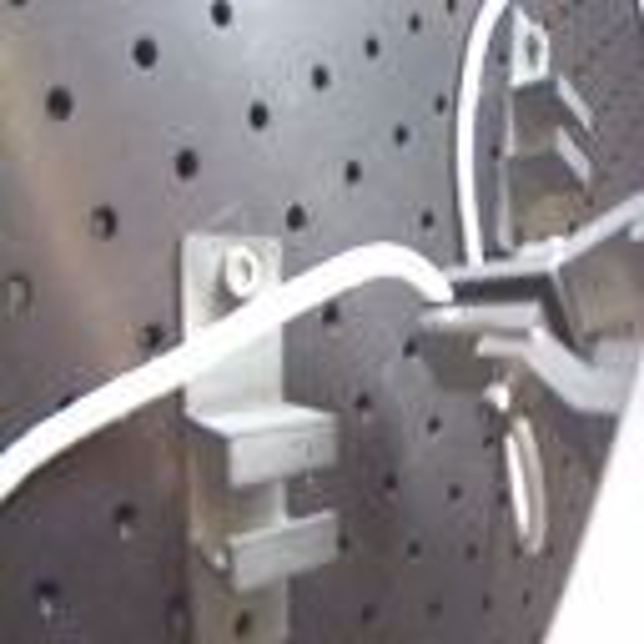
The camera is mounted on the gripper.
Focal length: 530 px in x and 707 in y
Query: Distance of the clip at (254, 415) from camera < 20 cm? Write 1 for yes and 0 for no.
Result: 1
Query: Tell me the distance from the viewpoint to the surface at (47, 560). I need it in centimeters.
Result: It's 10.9 cm away.
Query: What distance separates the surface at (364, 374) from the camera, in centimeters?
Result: Estimated at 16.4 cm.
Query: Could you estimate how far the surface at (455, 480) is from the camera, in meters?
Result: Around 0.191 m.
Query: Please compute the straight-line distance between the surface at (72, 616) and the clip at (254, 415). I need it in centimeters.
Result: 6.0 cm or so.
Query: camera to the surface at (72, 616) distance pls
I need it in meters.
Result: Around 0.112 m.
